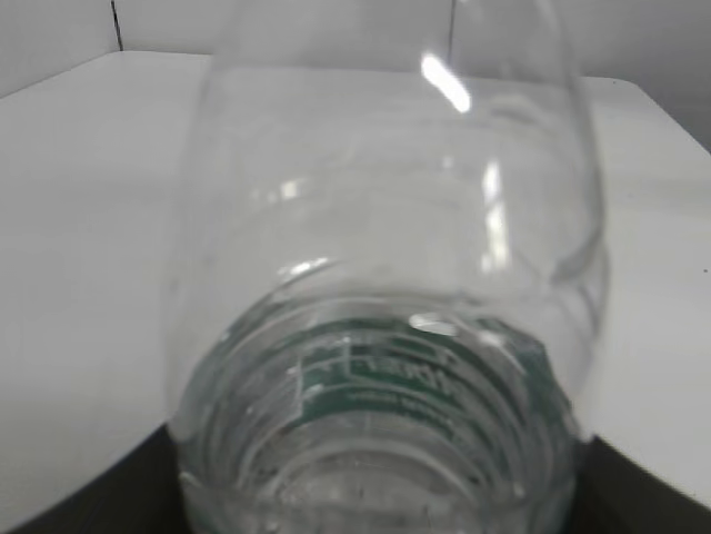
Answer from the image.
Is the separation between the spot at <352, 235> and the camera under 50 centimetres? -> yes
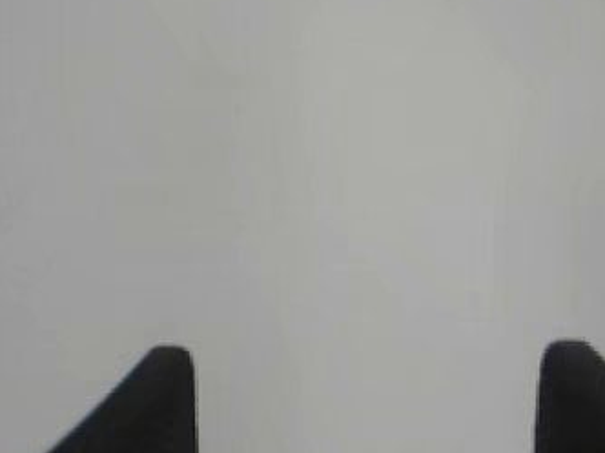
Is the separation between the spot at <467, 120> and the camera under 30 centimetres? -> no
